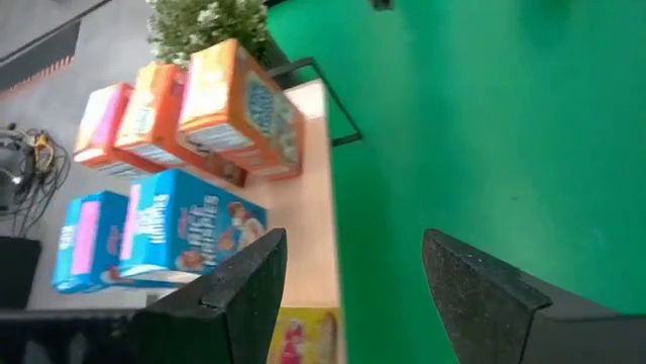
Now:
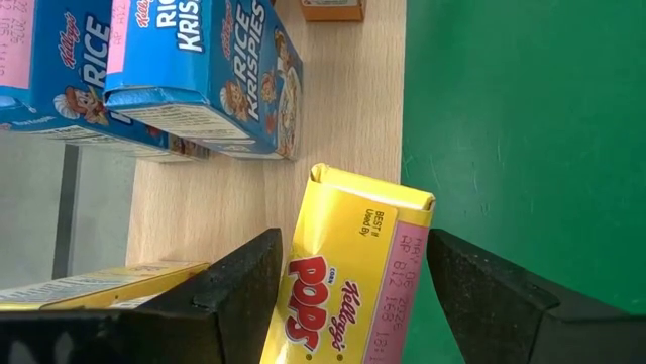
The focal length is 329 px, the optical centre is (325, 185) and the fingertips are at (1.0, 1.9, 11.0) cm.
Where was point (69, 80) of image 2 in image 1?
[110, 261]
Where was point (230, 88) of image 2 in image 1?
[185, 254]
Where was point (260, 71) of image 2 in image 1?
[218, 233]
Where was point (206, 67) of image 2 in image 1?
[165, 249]
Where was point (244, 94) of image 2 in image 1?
[199, 253]
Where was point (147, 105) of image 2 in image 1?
[140, 273]
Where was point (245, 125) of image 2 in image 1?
[200, 271]
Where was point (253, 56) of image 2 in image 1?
[209, 227]
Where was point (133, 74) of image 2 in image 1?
[131, 259]
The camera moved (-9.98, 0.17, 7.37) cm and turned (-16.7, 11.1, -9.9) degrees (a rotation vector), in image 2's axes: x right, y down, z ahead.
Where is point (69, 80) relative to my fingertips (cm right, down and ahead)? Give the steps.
In image 1: (110, 261)
Lens distortion: small
With the camera's turn undone = (110, 261) rotated by (16.7, -11.1, 9.9) degrees = (4, 118)
Shift in x = 4 - 69 = -65 px
Pixels from centre = 4 - 325 = -321 px
Depth = (focal length * move right - pixels from centre * move ahead) / shift = (329 * (-9.98) - (-321) * 7.37) / (-65) = (-3283.42 - (-2365.77)) / (-65) = -917.65 / (-65) = 14.1 cm
Right of the camera ≈ -11.2 cm
Down from the camera ≈ -4.5 cm
Offset = (right, down, depth) - fingertips = (-11.2, -4.5, 14.1) - (1.0, 1.9, 11.0) = (-12.2, -6.4, 3.1) cm
Between the fingers? no
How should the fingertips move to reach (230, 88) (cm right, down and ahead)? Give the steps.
In image 1: (185, 254)
Lens distortion: small
With the camera's turn undone = (185, 254) rotated by (16.7, -11.1, 9.9) degrees = (101, 126)
Shift in x = 101 - 230 = -129 px
Pixels from centre = 101 - 325 = -224 px
Depth = (focal length * move right - pixels from centre * move ahead) / shift = (329 * (-9.98) - (-224) * 7.37) / (-129) = (-3283.42 - (-1650.88)) / (-129) = -1632.54 / (-129) = 12.7 cm
Right of the camera = (x - centre x) * depth / focal length = (230 - 325) * 12.7 / 329 = -3.7 cm
Down from the camera = (y - centre y) * depth / focal length = (88 - 185) * 12.7 / 329 = -3.7 cm
Offset = (right, down, depth) - fingertips = (-3.7, -3.7, 12.7) - (1.0, 1.9, 11.0) = (-4.7, -5.6, 1.7) cm
Between the fingers? no
